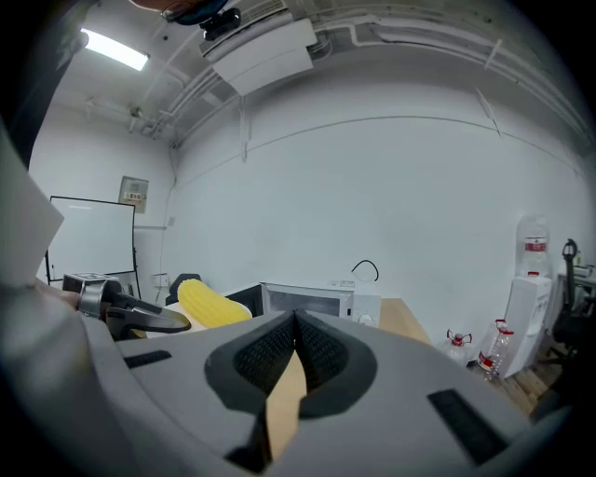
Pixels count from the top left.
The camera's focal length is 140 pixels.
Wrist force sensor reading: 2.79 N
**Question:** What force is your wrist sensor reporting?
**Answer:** 2.79 N

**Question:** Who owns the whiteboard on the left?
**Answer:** I can't tell who owns the whiteboard from the photo.

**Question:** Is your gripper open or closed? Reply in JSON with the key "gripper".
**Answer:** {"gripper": "closed"}

**Question:** How far is the surface at (205, 208) beyond the corn at pixel (212, 305) as seen from the camera? Tell me briefly.
**Answer:** It's 51 in farther away.

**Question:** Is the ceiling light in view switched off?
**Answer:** No, the ceiling light is on.

